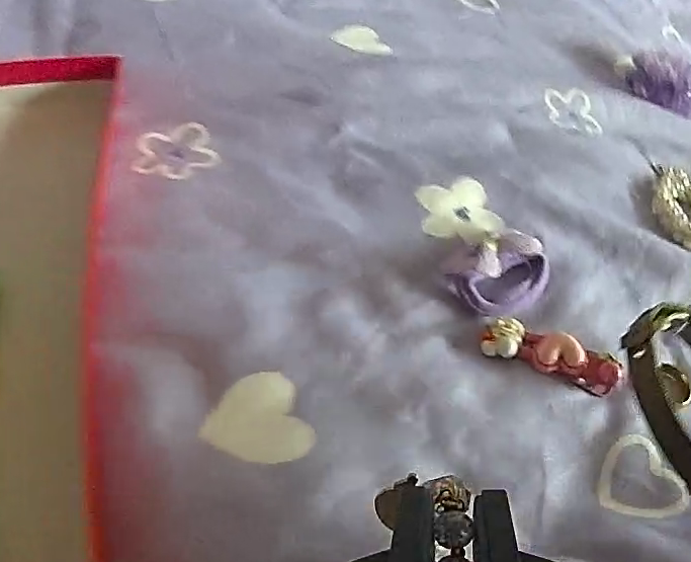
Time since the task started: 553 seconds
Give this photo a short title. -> Hair accessories on patterned fabric
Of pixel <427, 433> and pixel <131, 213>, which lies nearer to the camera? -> It's pixel <427, 433>.
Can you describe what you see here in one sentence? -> Several small accessories, including a purple hair tie and a reddish hair clip, lie on a pale purple cloth printed with hearts and flowers, with a red-edged box or tray at the left and my gripper holding a small ornate item.
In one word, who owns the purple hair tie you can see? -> Unknown
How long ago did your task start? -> My task started 553 seconds ago.
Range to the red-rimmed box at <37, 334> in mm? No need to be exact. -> Somewhere near 220 mm.
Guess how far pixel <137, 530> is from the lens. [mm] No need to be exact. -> 176 mm.
